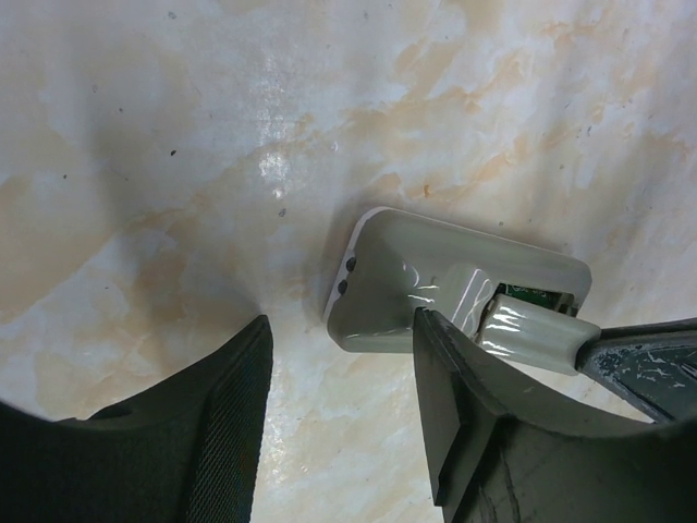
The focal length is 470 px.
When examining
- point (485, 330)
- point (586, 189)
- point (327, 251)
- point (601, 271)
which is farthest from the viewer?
point (601, 271)

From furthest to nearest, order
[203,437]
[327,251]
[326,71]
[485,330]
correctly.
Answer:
[485,330] → [327,251] → [326,71] → [203,437]

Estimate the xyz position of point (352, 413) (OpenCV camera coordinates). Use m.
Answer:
(0.002, 0.062, 0.193)

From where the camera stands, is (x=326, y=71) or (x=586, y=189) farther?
(x=586, y=189)

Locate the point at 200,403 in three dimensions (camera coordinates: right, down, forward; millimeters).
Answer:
(-25, 24, 79)

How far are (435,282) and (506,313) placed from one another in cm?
3.9

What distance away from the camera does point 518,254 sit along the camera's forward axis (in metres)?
0.18

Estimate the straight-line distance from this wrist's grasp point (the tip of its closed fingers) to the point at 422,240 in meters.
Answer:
0.04

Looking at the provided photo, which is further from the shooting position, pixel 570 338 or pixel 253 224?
pixel 570 338

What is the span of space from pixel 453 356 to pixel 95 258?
0.299 ft

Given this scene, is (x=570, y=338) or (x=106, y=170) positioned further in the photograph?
(x=570, y=338)

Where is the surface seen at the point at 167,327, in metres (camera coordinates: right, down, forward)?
(-0.052, 0.019, 0.134)

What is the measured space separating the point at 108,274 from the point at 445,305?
4.11 inches

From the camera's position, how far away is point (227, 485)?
8.2 cm

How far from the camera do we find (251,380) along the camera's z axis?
0.11 metres

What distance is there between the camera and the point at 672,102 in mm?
225

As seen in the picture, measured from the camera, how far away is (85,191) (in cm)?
10.9

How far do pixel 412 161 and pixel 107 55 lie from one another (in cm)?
9.3

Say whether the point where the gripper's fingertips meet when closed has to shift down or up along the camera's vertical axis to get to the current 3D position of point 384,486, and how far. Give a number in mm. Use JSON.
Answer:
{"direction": "down", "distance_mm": 91}

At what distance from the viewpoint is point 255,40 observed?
0.12 meters

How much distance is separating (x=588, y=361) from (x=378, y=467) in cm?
10.5

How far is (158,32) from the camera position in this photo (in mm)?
104

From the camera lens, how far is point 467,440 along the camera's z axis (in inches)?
3.51

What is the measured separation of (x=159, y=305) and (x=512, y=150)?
137mm

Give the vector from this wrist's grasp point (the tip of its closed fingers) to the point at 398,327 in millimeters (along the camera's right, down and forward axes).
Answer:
(16, 2, 5)

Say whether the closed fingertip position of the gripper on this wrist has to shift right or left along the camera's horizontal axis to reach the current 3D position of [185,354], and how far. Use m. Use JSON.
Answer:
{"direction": "left", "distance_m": 0.049}

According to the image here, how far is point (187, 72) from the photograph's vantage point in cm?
11.0
